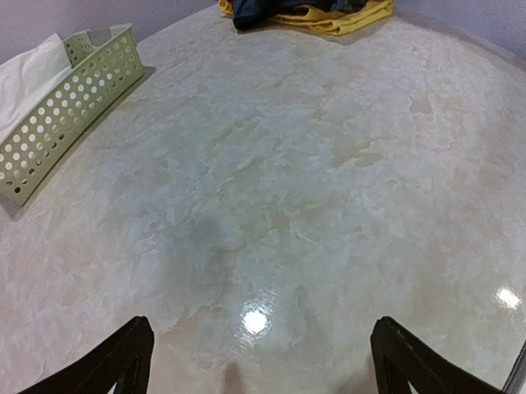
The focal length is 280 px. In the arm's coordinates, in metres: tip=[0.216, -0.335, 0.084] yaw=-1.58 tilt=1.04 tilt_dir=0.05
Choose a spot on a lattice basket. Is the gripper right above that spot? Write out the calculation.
Lattice basket: at (107, 67)
Where the gripper would land: (275, 348)
Error right in the image ≈ -0.213 m
Error up in the image ≈ 0.307 m
Image right, in the arm's axes = (cos(yaw), sin(yaw)) = (cos(-1.58), sin(-1.58)) = (-0.009, -1.000)
Image up, in the arm's axes = (-sin(yaw), cos(yaw)) = (1.000, -0.009)
Move = error right × image right + error up × image up = -0.213 × (-0.009, -1.000) + 0.307 × (1.000, -0.009) = (0.309, 0.210) m
Goal = tip + move = (0.216, -0.335) + (0.309, 0.210) = (0.525, -0.125) m
Distance to move = √(0.309² + 0.210²) = 0.374 m
Lined up (within 0.02 m)? 0.374 ≥ 0.02, so no
